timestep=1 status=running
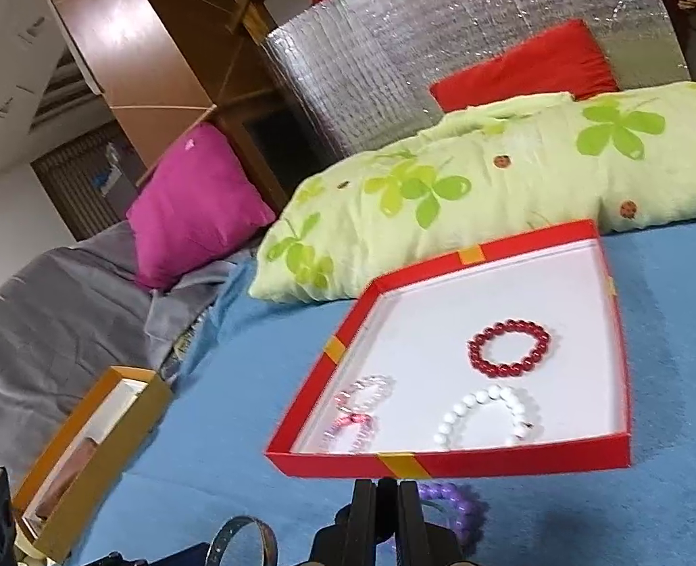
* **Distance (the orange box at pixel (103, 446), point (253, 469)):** 36 centimetres
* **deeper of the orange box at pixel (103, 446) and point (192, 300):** Point (192, 300)
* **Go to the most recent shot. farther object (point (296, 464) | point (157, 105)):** Point (157, 105)
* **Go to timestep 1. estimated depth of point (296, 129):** 119 centimetres
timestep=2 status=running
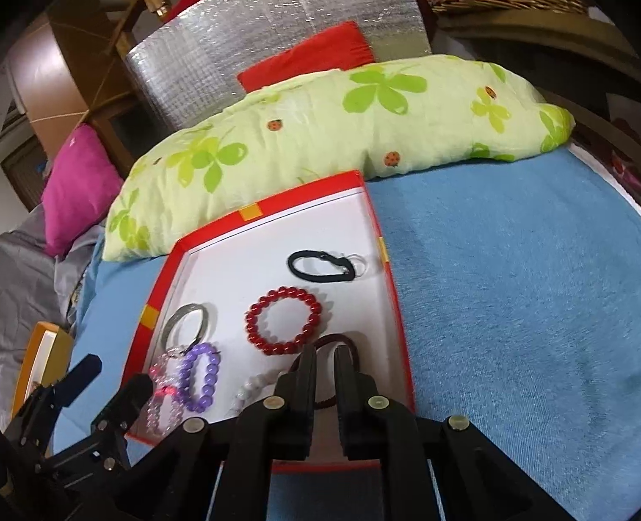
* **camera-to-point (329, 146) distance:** 27 centimetres
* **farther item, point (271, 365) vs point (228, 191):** Point (228, 191)
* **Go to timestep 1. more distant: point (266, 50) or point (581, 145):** Point (266, 50)
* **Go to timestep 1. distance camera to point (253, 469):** 35 centimetres
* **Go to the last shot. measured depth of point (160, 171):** 35 centimetres
